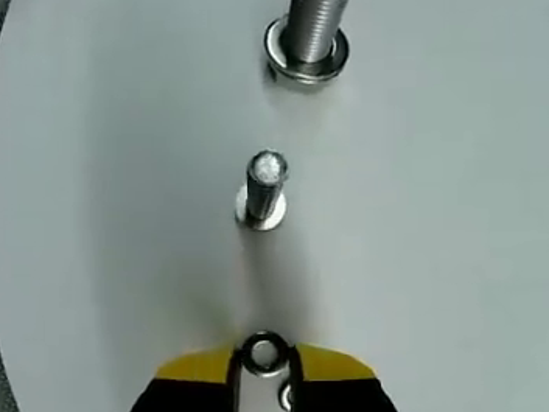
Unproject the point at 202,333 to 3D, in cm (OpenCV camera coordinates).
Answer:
(-2.8, 5.2, 12.3)

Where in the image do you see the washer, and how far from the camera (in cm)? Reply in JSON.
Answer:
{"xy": [266, 350], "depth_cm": 12.4}

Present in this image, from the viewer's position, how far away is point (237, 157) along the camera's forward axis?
0.446 ft

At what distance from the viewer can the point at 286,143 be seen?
0.139m

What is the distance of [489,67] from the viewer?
0.159 m

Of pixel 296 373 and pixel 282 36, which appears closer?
pixel 296 373

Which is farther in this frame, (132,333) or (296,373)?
(132,333)

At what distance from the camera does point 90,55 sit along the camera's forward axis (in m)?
0.139

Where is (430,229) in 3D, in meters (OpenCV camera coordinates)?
(0.072, 0.011, 0.139)

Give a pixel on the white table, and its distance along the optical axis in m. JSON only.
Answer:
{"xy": [481, 190], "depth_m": 0.145}

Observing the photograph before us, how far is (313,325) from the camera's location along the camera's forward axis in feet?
0.419

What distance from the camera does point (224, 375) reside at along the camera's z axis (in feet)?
0.288

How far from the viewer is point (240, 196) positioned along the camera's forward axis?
134mm

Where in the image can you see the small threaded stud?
(263, 188)

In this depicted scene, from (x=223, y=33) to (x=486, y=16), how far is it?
18.6cm

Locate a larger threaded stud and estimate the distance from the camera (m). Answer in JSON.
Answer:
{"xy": [316, 11], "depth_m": 0.100}

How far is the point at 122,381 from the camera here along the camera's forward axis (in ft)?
0.380

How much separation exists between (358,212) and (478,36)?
0.500 feet

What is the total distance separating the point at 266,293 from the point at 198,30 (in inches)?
5.09

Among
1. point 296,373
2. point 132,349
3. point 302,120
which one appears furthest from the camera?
point 302,120

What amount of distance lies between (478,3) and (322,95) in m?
0.162
